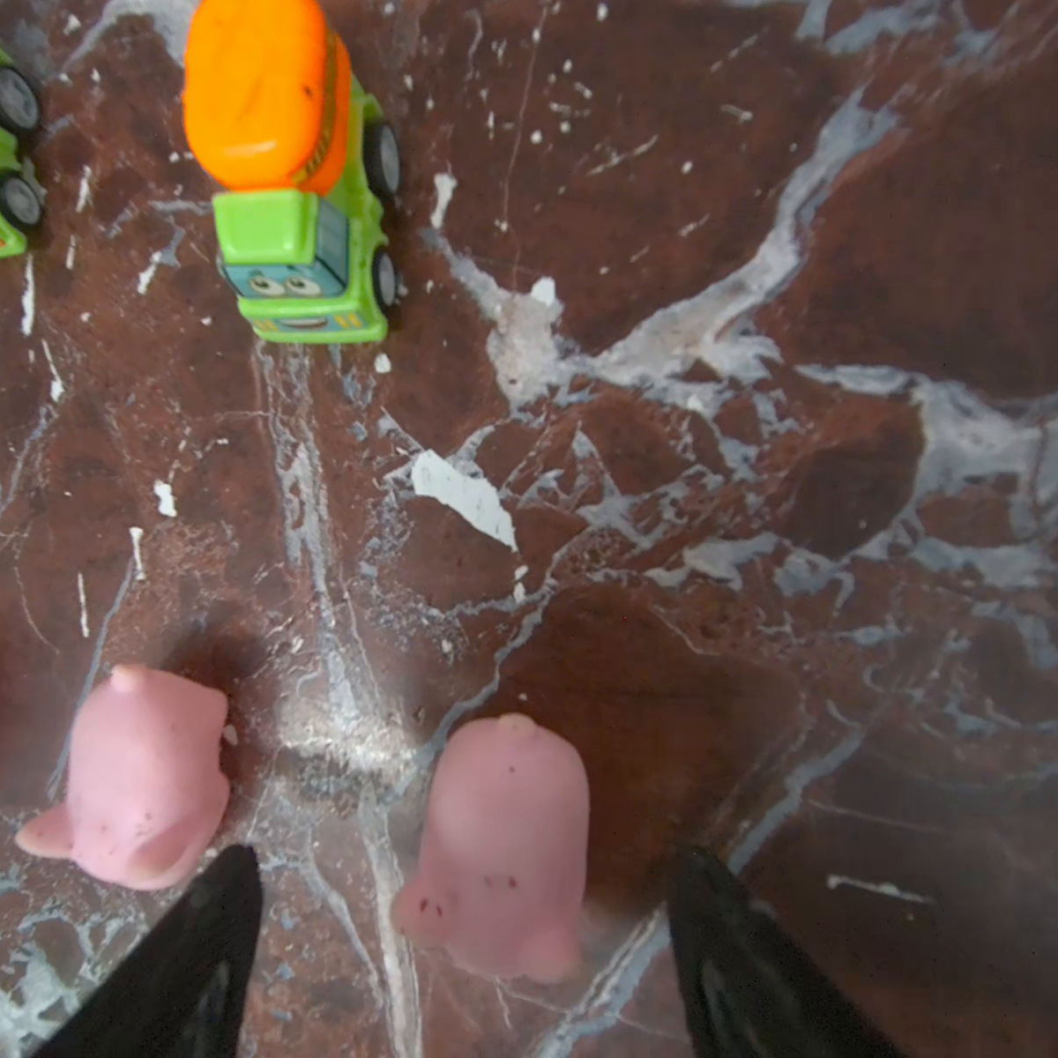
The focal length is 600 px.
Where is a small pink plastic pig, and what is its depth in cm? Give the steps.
Location: (135, 824)
Opposite edges: (70, 745), (220, 819)
Span in pixels = √((220 - 70)² + (819 - 745)²) = 167 px
Real span ≈ 3.5 cm
Depth = focal length × real span / span in pixels = 600 × 3.5 / 167 = 12.6 cm
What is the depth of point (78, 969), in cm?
15.9
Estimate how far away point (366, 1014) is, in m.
0.139
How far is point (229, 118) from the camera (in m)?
0.097
